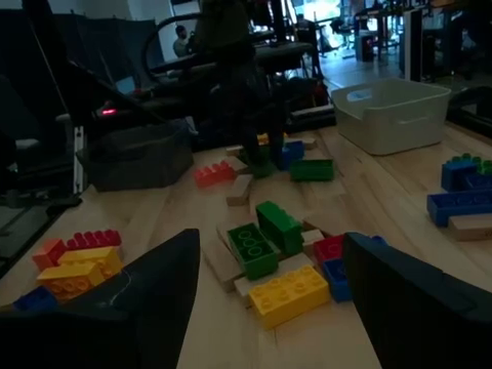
> If you removed whichever of the blue block near (464, 203) or the blue brick near (39, 300) is further left in the image, which would remain?
the blue block
> If the robot visits the blue brick near (39, 300) first and then the green brick near (255, 255), which way does it travel between them, right or left?
right
> Suppose the blue block near (464, 203) leans over sideways onto the green brick near (255, 255). Which side of the blue block near (464, 203) should be propped, left or right, camera's view?
left
